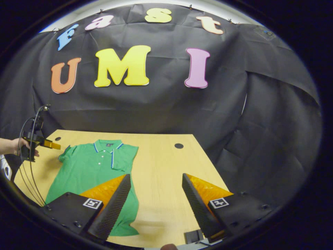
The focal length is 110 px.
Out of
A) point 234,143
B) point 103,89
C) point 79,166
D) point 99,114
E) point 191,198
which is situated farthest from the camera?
point 234,143

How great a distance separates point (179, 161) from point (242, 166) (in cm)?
59.2

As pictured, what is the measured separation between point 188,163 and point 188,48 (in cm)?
74.8

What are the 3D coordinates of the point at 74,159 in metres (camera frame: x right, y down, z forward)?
(-0.480, 0.208, 0.403)

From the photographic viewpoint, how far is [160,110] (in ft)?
2.267

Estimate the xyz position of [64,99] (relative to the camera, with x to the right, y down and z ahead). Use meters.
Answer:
(-0.738, -0.231, 0.526)

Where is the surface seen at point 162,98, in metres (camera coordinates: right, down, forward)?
(-0.020, -0.182, 0.654)

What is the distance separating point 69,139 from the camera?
554 millimetres

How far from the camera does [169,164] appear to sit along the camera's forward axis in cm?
49.1

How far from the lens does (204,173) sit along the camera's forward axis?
0.433 meters

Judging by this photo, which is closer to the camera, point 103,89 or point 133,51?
point 133,51

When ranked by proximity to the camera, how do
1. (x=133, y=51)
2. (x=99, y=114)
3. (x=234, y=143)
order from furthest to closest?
(x=234, y=143) > (x=99, y=114) > (x=133, y=51)

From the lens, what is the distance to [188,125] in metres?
0.760

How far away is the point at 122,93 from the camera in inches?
23.96

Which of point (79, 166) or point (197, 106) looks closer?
point (79, 166)

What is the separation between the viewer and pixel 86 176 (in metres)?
0.337

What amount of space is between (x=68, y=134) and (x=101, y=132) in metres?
0.307

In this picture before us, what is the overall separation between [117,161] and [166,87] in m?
0.531

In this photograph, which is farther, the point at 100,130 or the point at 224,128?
the point at 224,128

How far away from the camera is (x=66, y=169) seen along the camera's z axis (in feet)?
1.058

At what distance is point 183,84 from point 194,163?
0.499 m

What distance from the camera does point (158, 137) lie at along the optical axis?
2.382ft

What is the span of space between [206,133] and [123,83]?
69.4 cm
